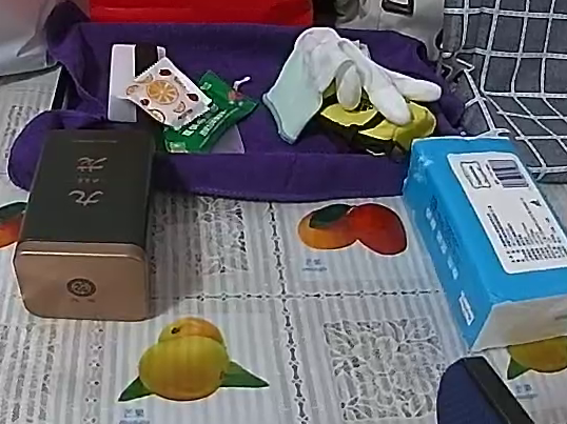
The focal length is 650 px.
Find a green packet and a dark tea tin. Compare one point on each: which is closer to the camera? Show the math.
Green packet: at (204, 124), depth ≈ 53.7 cm
Dark tea tin: at (88, 237), depth ≈ 37.9 cm
Depths: 37.9 < 53.7
Answer: dark tea tin
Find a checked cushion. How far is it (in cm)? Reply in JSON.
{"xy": [546, 4], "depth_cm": 57.2}
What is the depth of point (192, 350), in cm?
39.6
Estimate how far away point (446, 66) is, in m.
0.584
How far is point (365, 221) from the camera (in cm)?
48.2
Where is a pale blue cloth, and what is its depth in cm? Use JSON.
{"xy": [293, 101], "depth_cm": 54.5}
